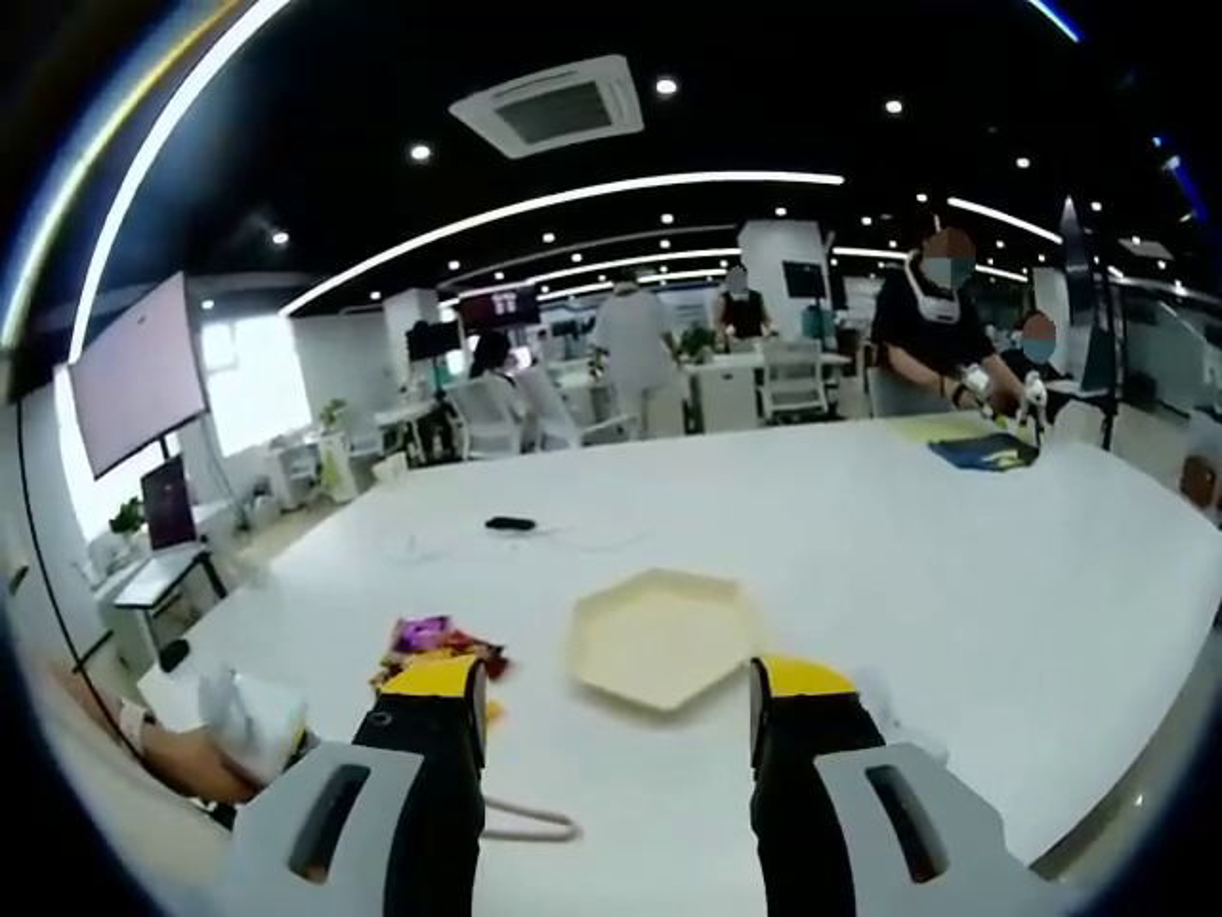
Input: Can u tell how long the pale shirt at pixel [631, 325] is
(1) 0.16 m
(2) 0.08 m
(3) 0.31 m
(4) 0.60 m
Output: 4
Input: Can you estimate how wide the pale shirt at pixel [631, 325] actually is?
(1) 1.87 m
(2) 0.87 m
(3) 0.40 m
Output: 3
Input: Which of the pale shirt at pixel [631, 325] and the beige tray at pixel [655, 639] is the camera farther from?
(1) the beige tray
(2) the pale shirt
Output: 2
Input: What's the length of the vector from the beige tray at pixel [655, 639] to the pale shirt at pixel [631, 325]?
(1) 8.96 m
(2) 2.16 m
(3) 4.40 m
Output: 2
